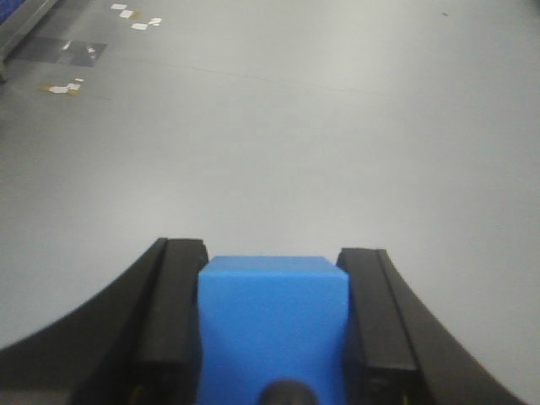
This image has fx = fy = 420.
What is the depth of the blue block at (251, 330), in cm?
9.1
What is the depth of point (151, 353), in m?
0.074
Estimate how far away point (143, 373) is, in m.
0.073
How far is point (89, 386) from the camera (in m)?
0.058
